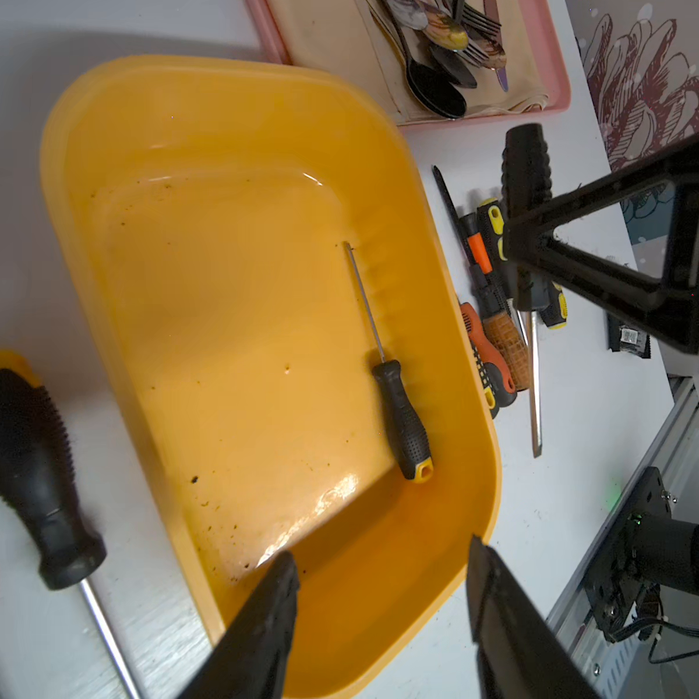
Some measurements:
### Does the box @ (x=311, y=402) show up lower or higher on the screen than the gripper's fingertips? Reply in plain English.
In the image, the box @ (x=311, y=402) appears higher than the gripper's fingertips.

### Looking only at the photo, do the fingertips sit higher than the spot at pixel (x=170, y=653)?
Yes.

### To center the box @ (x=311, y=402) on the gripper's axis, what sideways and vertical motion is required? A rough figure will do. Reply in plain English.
To center the box @ (x=311, y=402) on the tool axis, the gripper moves 4 centimeters left and 4 centimeters down.

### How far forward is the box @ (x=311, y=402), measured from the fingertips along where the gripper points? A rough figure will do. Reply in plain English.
Depth-wise, along the approach, the box @ (x=311, y=402) lies in front of the fingers by 13 centimeters.

